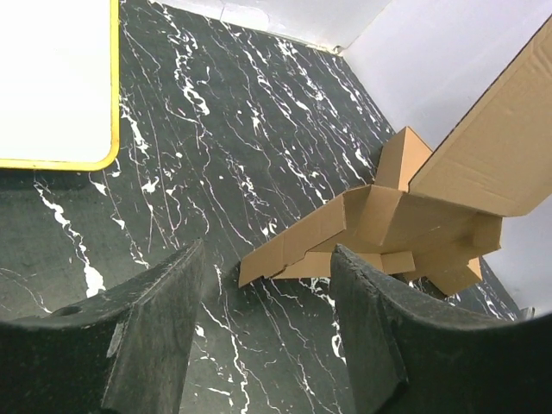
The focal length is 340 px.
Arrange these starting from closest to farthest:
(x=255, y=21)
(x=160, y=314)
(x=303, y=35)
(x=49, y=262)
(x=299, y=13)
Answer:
(x=160, y=314) → (x=49, y=262) → (x=255, y=21) → (x=299, y=13) → (x=303, y=35)

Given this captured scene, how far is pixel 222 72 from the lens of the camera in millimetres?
469

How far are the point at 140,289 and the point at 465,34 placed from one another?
0.86 m

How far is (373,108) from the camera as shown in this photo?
776 mm

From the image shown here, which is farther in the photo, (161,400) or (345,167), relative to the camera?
(345,167)

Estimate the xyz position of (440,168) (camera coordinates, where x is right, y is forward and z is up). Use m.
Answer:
(0.110, 0.218, 0.026)

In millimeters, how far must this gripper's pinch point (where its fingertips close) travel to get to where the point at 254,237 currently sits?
194

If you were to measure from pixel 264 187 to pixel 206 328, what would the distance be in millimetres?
181

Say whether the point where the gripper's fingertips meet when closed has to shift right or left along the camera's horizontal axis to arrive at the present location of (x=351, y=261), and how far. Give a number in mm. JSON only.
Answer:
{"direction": "right", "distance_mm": 30}

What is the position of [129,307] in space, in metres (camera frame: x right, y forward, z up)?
(-0.033, 0.079, -0.023)

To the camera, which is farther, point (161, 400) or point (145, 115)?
point (145, 115)

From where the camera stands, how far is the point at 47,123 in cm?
22.6

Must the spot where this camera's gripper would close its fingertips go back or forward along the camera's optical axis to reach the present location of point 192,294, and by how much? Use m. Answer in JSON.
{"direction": "back", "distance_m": 0.022}

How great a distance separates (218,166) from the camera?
0.37 m

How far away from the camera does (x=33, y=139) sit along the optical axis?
22.1 centimetres

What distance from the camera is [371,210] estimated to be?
0.24 m

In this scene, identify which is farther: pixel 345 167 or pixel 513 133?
pixel 345 167

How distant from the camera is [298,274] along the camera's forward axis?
338 millimetres

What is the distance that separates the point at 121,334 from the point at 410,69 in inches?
34.72

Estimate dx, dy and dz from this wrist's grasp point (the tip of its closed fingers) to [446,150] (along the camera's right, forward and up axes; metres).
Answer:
(0.110, 0.057, 0.055)

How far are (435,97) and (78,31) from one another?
746 millimetres

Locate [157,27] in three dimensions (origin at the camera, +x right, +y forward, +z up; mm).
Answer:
(-145, 432, 235)

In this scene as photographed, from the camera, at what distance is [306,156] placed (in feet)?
1.60

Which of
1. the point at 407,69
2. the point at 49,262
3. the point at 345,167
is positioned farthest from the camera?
the point at 407,69

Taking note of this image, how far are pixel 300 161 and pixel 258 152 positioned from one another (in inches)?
2.96

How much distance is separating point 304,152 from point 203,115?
0.16 m

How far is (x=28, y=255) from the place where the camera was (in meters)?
0.22
